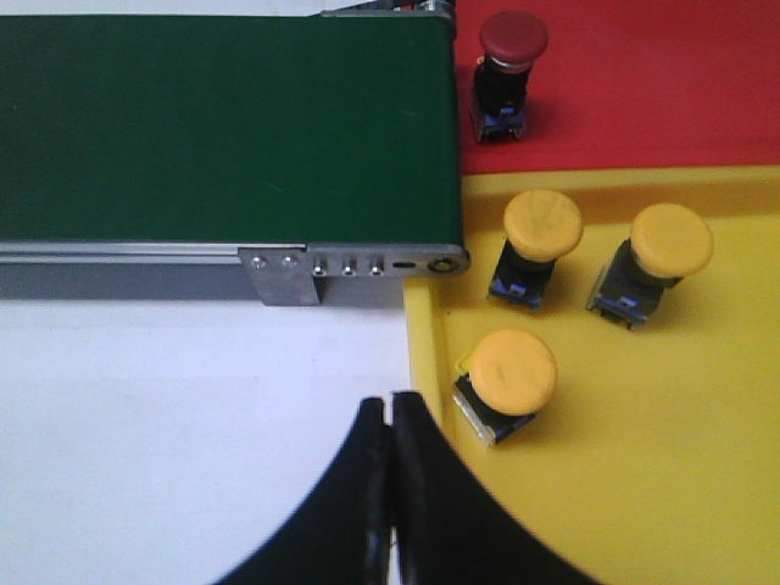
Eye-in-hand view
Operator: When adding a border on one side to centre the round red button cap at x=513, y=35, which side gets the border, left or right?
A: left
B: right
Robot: B: right
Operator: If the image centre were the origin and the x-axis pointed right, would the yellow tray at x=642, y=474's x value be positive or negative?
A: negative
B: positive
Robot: B: positive
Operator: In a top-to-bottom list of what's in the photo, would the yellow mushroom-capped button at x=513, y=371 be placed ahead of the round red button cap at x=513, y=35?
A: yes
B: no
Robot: B: no
